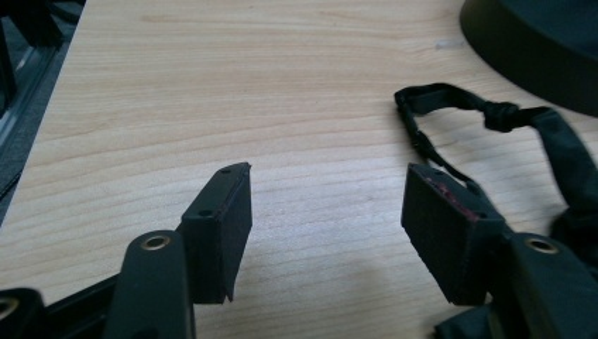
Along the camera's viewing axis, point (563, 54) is 0.160 m out.
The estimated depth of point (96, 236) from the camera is 0.117 m.
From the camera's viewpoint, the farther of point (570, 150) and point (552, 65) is point (552, 65).
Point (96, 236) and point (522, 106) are 0.224 m apart.
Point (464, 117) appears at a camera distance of 0.167 m.
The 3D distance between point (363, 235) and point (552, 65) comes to 0.146 m.
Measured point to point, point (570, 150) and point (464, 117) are 0.055 m apart.
